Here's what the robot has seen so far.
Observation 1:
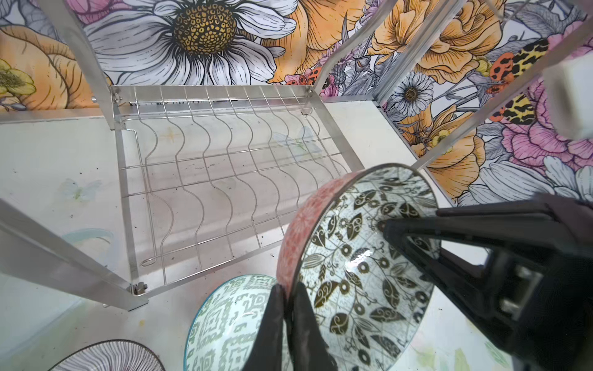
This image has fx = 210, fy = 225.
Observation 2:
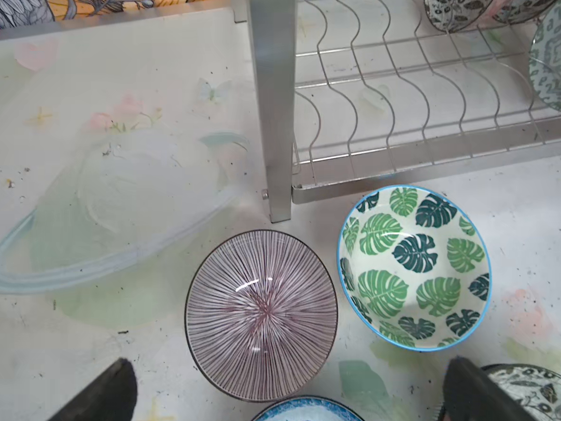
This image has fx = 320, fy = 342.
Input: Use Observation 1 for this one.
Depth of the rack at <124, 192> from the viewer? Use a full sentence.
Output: As far as I can tell, the rack at <124, 192> is 25.2 centimeters from the camera.
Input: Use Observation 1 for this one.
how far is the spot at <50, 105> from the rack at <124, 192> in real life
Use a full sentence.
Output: Going straight from the rack at <124, 192> to the spot at <50, 105> covers 25.1 centimeters.
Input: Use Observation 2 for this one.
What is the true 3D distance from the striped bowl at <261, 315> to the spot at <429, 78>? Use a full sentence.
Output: The striped bowl at <261, 315> and the spot at <429, 78> are 32.4 centimeters apart.
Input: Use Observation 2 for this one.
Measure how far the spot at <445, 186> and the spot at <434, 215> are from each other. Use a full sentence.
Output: Measured point to point, the spot at <445, 186> and the spot at <434, 215> are 7.1 centimeters apart.
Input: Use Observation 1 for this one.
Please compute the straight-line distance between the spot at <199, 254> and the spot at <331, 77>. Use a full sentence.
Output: Between the spot at <199, 254> and the spot at <331, 77>, the distance is 51.7 centimeters.
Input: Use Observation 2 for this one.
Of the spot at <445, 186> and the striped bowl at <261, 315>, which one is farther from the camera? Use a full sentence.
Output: Of the pair the striped bowl at <261, 315> and the spot at <445, 186>, the one farther out is the spot at <445, 186>.
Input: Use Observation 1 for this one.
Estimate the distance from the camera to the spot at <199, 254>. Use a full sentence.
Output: The distance from the camera to the spot at <199, 254> is 29.4 centimeters.
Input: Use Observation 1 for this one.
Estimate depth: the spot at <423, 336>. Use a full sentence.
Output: The image puts the spot at <423, 336> at a depth of 33.6 centimeters.
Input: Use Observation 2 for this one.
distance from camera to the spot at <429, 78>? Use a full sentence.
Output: The camera sees the spot at <429, 78> at a depth of 38.1 centimeters.
